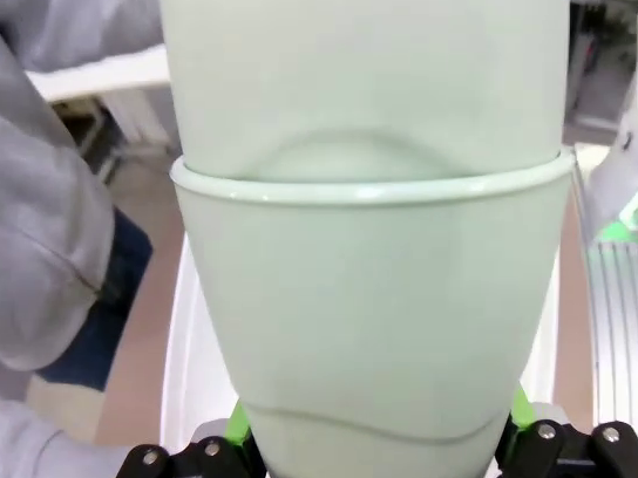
Q1. Depth of the surface at column 541, row 183 from the viewer?
A1. 6 cm

Q2. Depth of the surface at column 595, row 93 from the viewer?
A2. 192 cm

Q3. Depth of the surface at column 421, row 287 from the viewer?
A3. 6 cm

Q4. Depth of the surface at column 119, row 103 from the viewer?
A4. 204 cm

Q5. Depth of the surface at column 185, row 56 from the viewer?
A5. 6 cm

Q6. Depth of the surface at column 447, row 423 from the viewer?
A6. 7 cm

Q7. Camera distance of the surface at column 9, row 301?
A7. 43 cm

